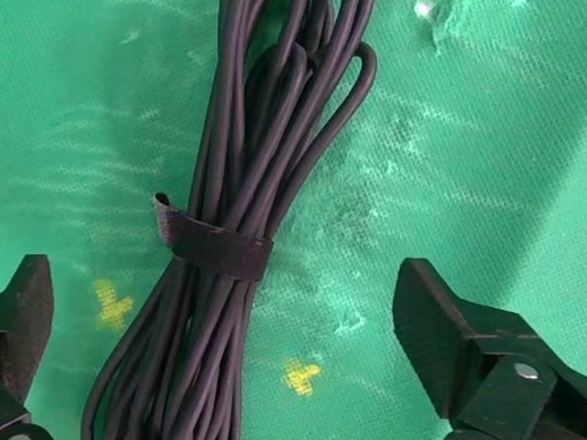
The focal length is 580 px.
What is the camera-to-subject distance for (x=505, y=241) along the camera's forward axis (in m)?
0.178

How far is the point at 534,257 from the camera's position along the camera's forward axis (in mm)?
180

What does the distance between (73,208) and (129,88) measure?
3.8 cm

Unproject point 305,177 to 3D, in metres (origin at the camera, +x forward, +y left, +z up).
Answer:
(0.152, -0.002, 0.011)

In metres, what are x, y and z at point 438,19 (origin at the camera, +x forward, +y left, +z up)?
(0.166, -0.038, 0.054)

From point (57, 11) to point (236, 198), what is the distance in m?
0.073

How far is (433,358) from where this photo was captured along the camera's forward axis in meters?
0.142

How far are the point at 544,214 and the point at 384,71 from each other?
6.2 centimetres

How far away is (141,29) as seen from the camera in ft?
0.511

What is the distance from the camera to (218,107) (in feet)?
0.464

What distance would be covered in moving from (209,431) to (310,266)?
0.180 feet

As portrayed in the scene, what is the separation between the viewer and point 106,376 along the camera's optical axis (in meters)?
0.152

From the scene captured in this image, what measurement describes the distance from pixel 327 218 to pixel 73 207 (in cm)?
7.4

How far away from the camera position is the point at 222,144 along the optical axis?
0.142 meters

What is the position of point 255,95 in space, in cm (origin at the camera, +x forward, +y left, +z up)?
(14.6, 1.0, 3.1)

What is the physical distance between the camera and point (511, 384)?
11.0cm

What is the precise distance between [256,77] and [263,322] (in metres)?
0.071

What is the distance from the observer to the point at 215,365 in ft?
0.483
